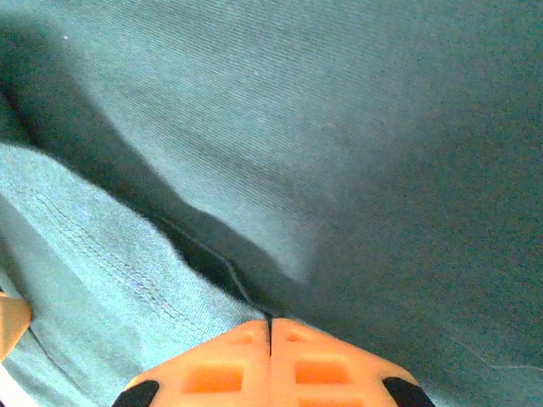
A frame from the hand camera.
### How much distance separates the camera from point 259,185? Answer in cm.
9.8 cm.

### What's the range from the camera to point 214,137? Answer in cm.
10.1 cm.

### How much more remote from the camera is point 236,185 than point 359,158? Answer in cm.
2.2 cm.

### Straight-line distance, point 308,325 to point 431,299? Answer in cm.
3.5 cm.

### Does point 57,308 or point 308,325 sit farther from the camera?
Point 57,308.

### What's the depth to point 431,299? Answer in cm.
8.2 cm.

### Point 236,185 to point 359,158, how far? Answer in cm.
3.7 cm.

